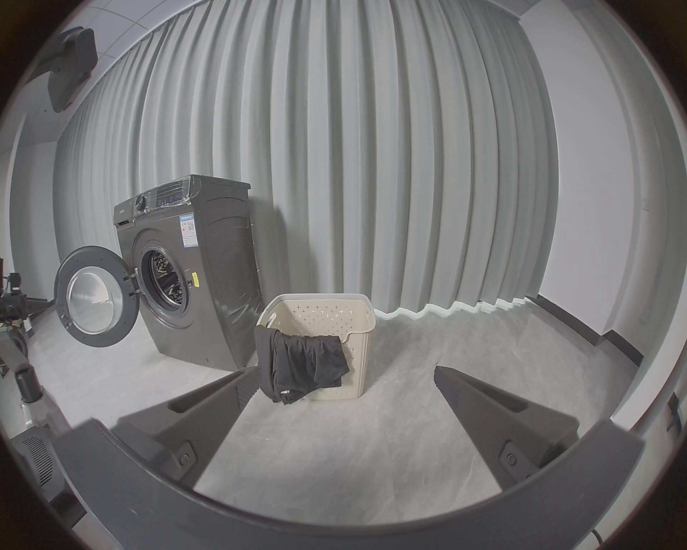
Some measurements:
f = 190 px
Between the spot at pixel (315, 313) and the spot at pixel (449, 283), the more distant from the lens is the spot at pixel (449, 283).
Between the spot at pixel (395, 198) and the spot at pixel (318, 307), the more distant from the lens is the spot at pixel (395, 198).
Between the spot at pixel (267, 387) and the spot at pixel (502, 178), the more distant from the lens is the spot at pixel (502, 178).
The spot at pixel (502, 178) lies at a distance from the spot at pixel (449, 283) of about 0.794 m.
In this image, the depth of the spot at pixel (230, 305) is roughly 0.699 m.
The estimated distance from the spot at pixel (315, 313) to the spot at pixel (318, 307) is 0.031 m.
